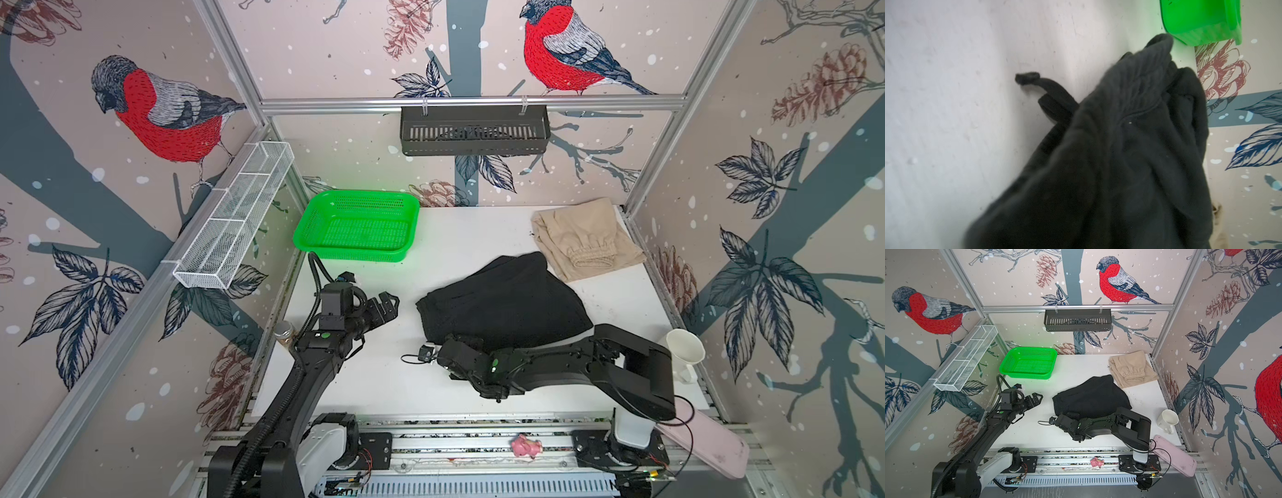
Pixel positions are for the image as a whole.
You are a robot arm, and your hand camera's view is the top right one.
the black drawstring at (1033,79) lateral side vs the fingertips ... left
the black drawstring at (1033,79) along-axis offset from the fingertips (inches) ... 1.6
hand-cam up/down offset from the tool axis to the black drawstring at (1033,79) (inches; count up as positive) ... 2.7
